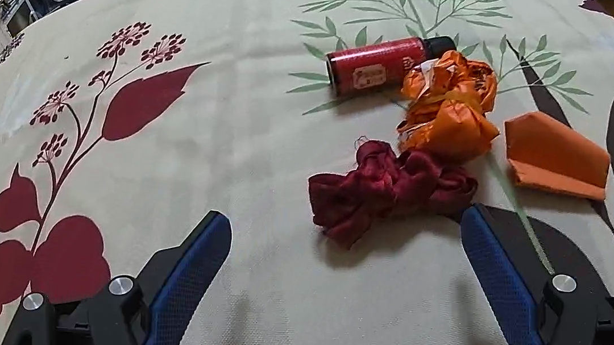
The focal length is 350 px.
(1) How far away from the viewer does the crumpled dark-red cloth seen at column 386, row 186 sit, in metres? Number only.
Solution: 0.13
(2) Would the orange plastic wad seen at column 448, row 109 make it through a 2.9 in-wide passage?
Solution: Yes.
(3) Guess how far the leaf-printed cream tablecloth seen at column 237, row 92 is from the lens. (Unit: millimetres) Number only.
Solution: 202
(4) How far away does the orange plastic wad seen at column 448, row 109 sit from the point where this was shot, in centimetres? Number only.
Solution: 14
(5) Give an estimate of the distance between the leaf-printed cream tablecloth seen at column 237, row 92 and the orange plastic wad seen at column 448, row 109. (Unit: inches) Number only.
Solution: 5
